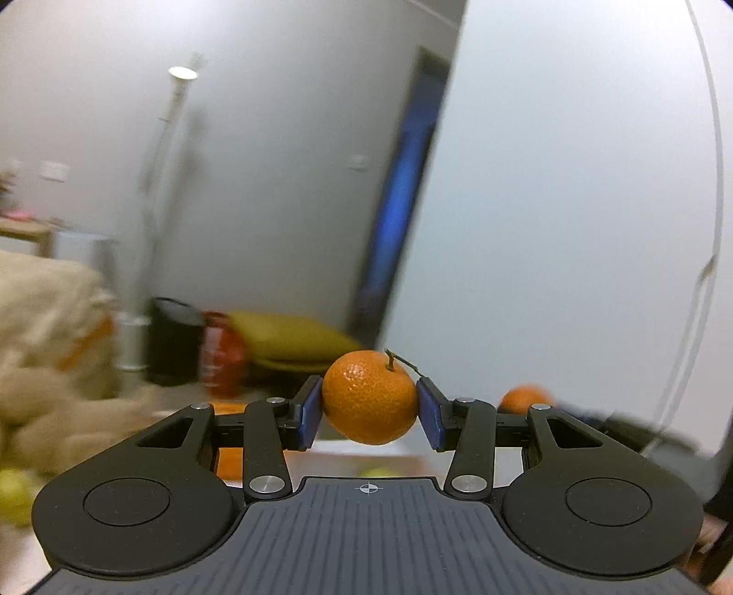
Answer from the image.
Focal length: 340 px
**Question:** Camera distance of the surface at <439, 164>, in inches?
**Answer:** 38 in.

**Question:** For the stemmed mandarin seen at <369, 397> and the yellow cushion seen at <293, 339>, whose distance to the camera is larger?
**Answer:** The yellow cushion.

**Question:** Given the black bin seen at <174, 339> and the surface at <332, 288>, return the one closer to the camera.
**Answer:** The black bin seen at <174, 339>.

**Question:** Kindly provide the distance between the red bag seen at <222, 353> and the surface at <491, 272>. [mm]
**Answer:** 1245 mm.

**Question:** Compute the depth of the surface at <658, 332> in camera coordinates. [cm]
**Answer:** 40 cm.

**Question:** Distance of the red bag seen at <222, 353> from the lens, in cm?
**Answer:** 149 cm.

